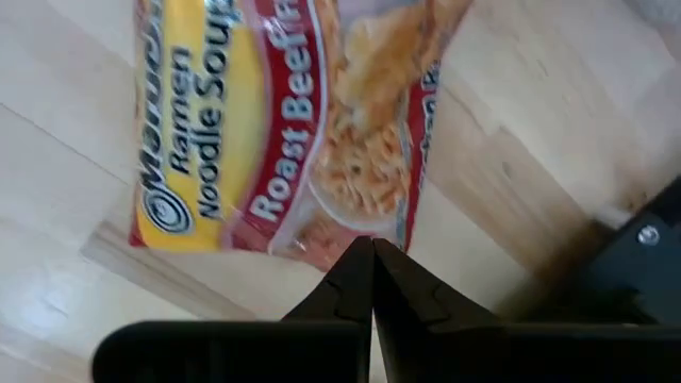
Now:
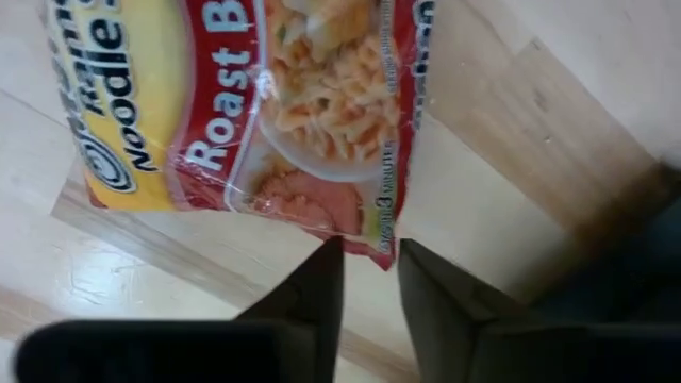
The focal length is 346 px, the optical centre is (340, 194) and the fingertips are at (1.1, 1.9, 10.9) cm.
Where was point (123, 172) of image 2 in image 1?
[185, 218]
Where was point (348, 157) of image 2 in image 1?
[372, 212]
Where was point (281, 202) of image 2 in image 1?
[318, 248]
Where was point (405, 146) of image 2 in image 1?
[413, 203]
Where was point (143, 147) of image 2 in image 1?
[214, 199]
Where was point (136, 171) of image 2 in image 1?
[199, 218]
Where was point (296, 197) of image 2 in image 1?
[330, 243]
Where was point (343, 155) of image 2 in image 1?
[368, 210]
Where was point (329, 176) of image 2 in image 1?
[356, 226]
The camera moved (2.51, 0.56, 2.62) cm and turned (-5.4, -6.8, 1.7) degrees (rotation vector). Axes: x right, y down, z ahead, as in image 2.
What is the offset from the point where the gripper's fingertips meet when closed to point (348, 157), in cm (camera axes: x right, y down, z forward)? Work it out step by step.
In image 1: (372, 212)
Lens distortion: small
Corrected for the turn = (372, 212) rotated by (5.4, 6.8, -1.7) degrees = (414, 178)
Disparity in x = 414 - 348 = 66 px
Pixels from centre = 414 - 340 = 74 px
Depth = (focal length * move right - pixels from centre * move ahead) / disparity = (346 * 2.51 - 74 * 2.62) / 66 = (868.46 - 193.88) / 66 = 674.58 / 66 = 10.2 cm
Right of the camera = (x - centre x) * depth / focal length = (348 - 340) * 10.2 / 346 = 0.2 cm
Down from the camera = (y - centre y) * depth / focal length = (157 - 194) * 10.2 / 346 = -1.1 cm
From the fingertips = (right, down, depth) - fingertips = (0.2, -1.1, 10.2) - (1.1, 1.9, 10.9) = (-0.9, -3.0, -0.7) cm
Between the fingers? no
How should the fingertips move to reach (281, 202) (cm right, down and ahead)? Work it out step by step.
In image 1: (318, 248)
Lens distortion: small
Corrected for the turn = (318, 248) rotated by (5.4, 6.8, -1.7) degrees = (360, 215)
Disparity in x = 360 - 281 = 79 px
Pixels from centre = 360 - 340 = 20 px
Depth = (focal length * move right - pixels from centre * move ahead) / disparity = (346 * 2.51 - 20 * 2.62) / 79 = (868.46 - 52.4) / 79 = 816.06 / 79 = 10.3 cm
Right of the camera = (x - centre x) * depth / focal length = (281 - 340) * 10.3 / 346 = -1.8 cm
Down from the camera = (y - centre y) * depth / focal length = (202 - 194) * 10.3 / 346 = 0.2 cm
From the fingertips = (right, down, depth) - fingertips = (-1.8, 0.2, 10.3) - (1.1, 1.9, 10.9) = (-2.9, -1.7, -0.6) cm
Between the fingers? maybe
